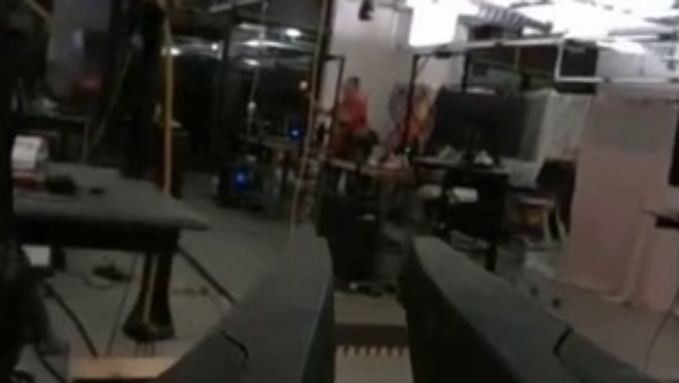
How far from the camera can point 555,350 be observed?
73 mm

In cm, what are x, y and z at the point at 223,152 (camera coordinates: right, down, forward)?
(-89.3, -30.2, 552.5)

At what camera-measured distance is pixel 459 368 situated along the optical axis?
87 millimetres

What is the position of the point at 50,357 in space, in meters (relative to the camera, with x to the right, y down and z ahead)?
(-0.311, 0.178, 0.775)

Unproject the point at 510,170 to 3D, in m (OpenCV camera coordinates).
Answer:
(1.101, -0.142, 4.748)

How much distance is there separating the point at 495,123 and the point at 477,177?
14.53 inches

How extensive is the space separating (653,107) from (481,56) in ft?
4.085

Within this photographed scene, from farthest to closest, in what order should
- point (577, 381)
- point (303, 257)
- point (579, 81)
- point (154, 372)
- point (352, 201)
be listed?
point (579, 81) > point (352, 201) > point (154, 372) > point (303, 257) > point (577, 381)

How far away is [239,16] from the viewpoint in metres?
5.473

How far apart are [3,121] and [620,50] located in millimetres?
5379

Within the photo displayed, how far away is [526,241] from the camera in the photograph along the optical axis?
16.248 ft

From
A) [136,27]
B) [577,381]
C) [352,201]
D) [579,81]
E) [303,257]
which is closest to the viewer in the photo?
[577,381]

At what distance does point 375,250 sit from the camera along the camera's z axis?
4.635 metres

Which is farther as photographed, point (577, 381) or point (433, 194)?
point (433, 194)

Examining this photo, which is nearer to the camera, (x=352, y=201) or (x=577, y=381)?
(x=577, y=381)

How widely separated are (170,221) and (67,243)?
0.508ft

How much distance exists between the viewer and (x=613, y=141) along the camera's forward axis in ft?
16.005

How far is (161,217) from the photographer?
112.4 cm

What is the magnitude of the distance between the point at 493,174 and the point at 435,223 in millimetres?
494

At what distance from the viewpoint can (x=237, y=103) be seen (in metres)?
5.505

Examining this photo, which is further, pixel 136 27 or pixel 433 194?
pixel 433 194

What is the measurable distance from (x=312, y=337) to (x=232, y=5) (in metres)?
5.636

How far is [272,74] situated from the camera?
5500 mm
